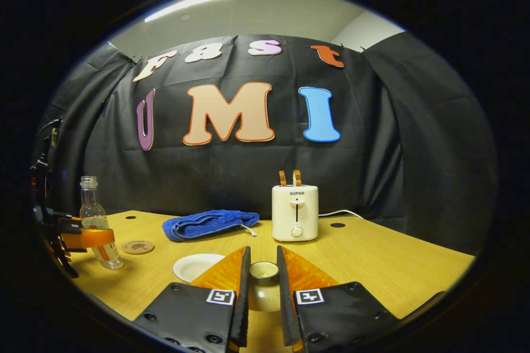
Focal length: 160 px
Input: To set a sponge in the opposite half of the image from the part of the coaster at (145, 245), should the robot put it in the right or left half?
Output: Right.
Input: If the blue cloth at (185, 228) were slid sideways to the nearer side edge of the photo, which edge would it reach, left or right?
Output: Left.
